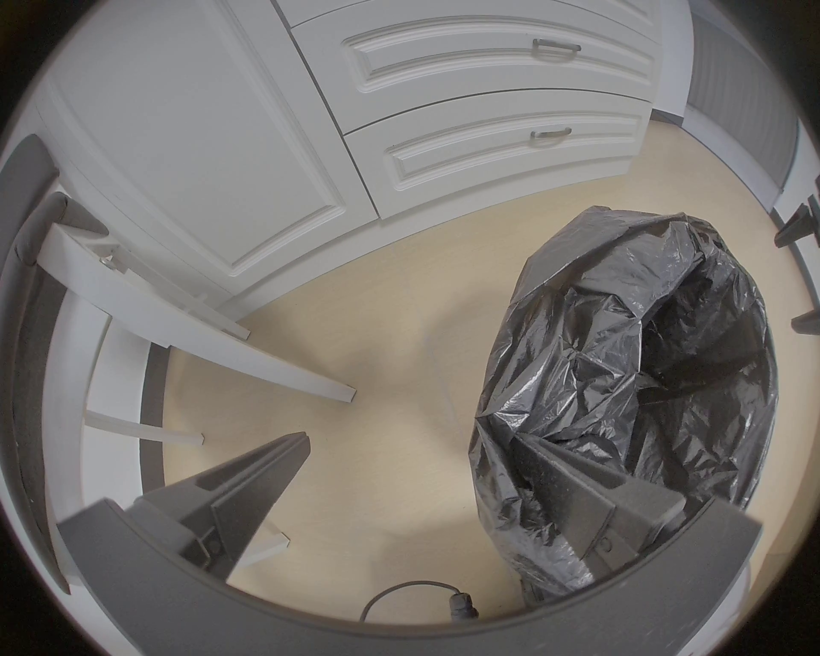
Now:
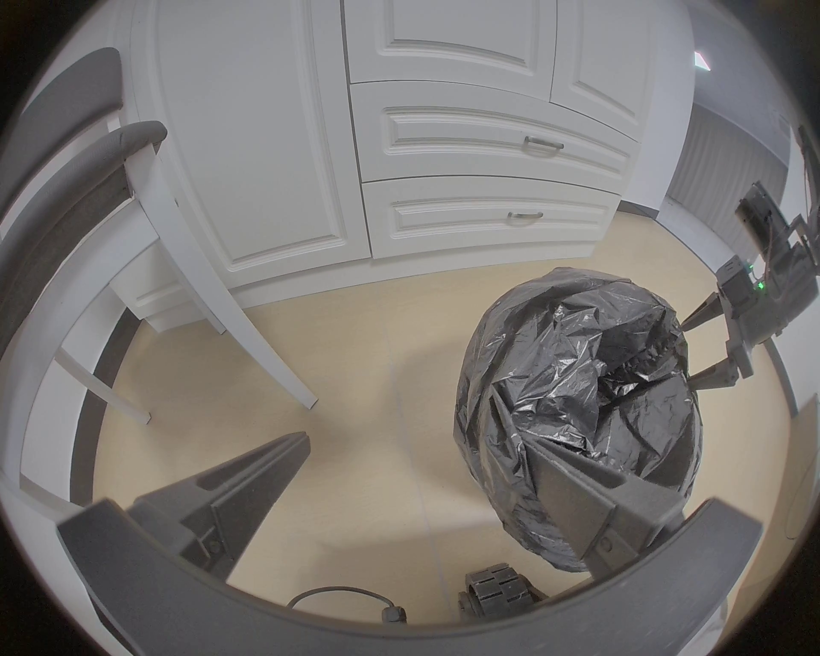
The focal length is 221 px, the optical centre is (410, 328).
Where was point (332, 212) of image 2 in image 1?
[319, 180]
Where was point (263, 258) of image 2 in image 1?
[261, 252]
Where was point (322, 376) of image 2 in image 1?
[355, 363]
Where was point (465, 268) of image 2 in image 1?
[490, 207]
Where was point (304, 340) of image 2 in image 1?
[328, 327]
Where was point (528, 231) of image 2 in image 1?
[557, 151]
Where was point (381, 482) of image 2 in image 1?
[435, 468]
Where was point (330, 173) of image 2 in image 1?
[302, 136]
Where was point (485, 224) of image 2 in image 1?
[505, 150]
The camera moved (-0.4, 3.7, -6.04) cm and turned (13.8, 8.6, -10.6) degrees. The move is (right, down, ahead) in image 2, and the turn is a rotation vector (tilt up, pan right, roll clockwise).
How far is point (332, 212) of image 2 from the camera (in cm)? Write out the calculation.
Match in image 1: (319, 180)
Lens distortion: too large to triangulate
Estimated depth ≈ 40.9 cm
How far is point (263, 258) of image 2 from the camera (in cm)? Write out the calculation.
Match in image 1: (261, 252)
Lens distortion: too large to triangulate
Estimated depth ≈ 44.2 cm
